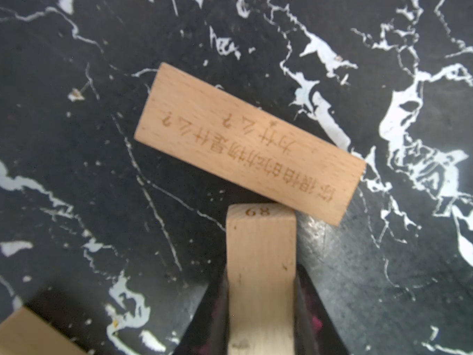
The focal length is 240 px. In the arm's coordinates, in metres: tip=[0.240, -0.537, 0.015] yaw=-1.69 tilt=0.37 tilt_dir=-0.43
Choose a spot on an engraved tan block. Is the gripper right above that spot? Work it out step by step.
Engraved tan block: pixel (249, 145)
Spot straight below the gripper: (266, 279)
Offset right in the picture ≈ -0.006 m
Offset up in the picture ≈ 0.053 m
Picture right, in the arm's axes = (cos(yaw), sin(yaw)) = (cos(-1.69), sin(-1.69)) = (-0.119, -0.993)
Picture up, in the arm's axes = (-sin(yaw), cos(yaw)) = (0.993, -0.119)
Move = offset right × picture right + offset up × picture up = -0.006 × (-0.119, -0.993) + 0.053 × (0.993, -0.119) = (0.053, 0.000) m
Goal = tip + move = (0.240, -0.537) + (0.053, 0.000) = (0.293, -0.537) m
Length of the move = √(0.053² + 0.000²) = 0.053 m
Lined up (within 0.02 m)? 0.053 ≥ 0.02, so no
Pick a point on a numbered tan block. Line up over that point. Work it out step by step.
Numbered tan block: pixel (260, 246)
Spot straight below the gripper: (266, 279)
Offset right in the picture ≈ -0.003 m
Offset up in the picture ≈ 0.020 m
Picture right, in the arm's axes = (cos(yaw), sin(yaw)) = (cos(-1.69), sin(-1.69)) = (-0.119, -0.993)
Picture up, in the arm's axes = (-sin(yaw), cos(yaw)) = (0.993, -0.119)
Move = offset right × picture right + offset up × picture up = -0.003 × (-0.119, -0.993) + 0.020 × (0.993, -0.119) = (0.020, 0.001) m
Goal = tip + move = (0.240, -0.537) + (0.020, 0.001) = (0.260, -0.536) m
Length of the move = √(0.020² + 0.001²) = 0.02002 m
Already lined up (within 0.02 m)? 0.02002 ≥ 0.02, so no
